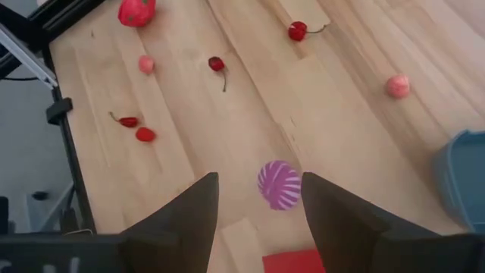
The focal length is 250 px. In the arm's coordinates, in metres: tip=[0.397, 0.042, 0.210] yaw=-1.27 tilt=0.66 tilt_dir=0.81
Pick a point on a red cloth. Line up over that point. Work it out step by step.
Red cloth: at (300, 262)
Going straight down, the gripper lands at: (309, 187)
Error right in the image ≈ -0.012 m
Error up in the image ≈ -0.084 m
Image right, in the arm's axes = (cos(yaw), sin(yaw)) = (cos(-1.27), sin(-1.27)) = (0.296, -0.955)
Image up, in the arm's axes = (-sin(yaw), cos(yaw)) = (0.955, 0.296)
Move = error right × image right + error up × image up = -0.012 × (0.296, -0.955) + (-0.084) × (0.955, 0.296) = (-0.084, -0.013) m
Target = tip + move = (0.397, 0.042) + (-0.084, -0.013) = (0.313, 0.029) m
Distance to move = √((-0.084)² + (-0.013)²) = 0.085 m
Already lined up (within 0.02 m)? 0.085 ≥ 0.02, so no
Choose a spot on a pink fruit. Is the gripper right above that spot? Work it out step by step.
Pink fruit: at (398, 83)
Going straight down, the gripper lands at: (309, 187)
Error right in the image ≈ 0.110 m
Error up in the image ≈ 0.121 m
Image right, in the arm's axes = (cos(yaw), sin(yaw)) = (cos(-1.27), sin(-1.27)) = (0.296, -0.955)
Image up, in the arm's axes = (-sin(yaw), cos(yaw)) = (0.955, 0.296)
Move = error right × image right + error up × image up = 0.110 × (0.296, -0.955) + 0.121 × (0.955, 0.296) = (0.148, -0.069) m
Target = tip + move = (0.397, 0.042) + (0.148, -0.069) = (0.545, -0.027) m
Distance to move = √(0.148² + (-0.069)²) = 0.163 m
Lined up (within 0.02 m)? 0.163 ≥ 0.02, so no
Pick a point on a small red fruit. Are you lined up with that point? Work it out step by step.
Small red fruit: at (145, 135)
Going straight down, the gripper lands at: (309, 187)
Error right in the image ≈ -0.240 m
Error up in the image ≈ 0.079 m
Image right, in the arm's axes = (cos(yaw), sin(yaw)) = (cos(-1.27), sin(-1.27)) = (0.296, -0.955)
Image up, in the arm's axes = (-sin(yaw), cos(yaw)) = (0.955, 0.296)
Move = error right × image right + error up × image up = -0.240 × (0.296, -0.955) + 0.079 × (0.955, 0.296) = (0.004, 0.253) m
Target = tip + move = (0.397, 0.042) + (0.004, 0.253) = (0.401, 0.295) m
Distance to move = √(0.004² + 0.253²) = 0.253 m
Lined up (within 0.02 m)? 0.253 ≥ 0.02, so no
